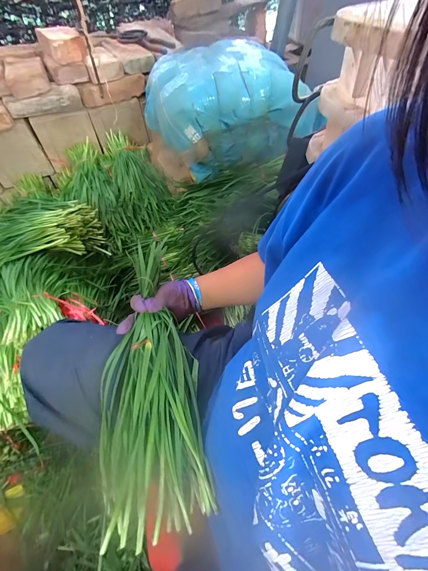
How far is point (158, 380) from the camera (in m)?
0.360
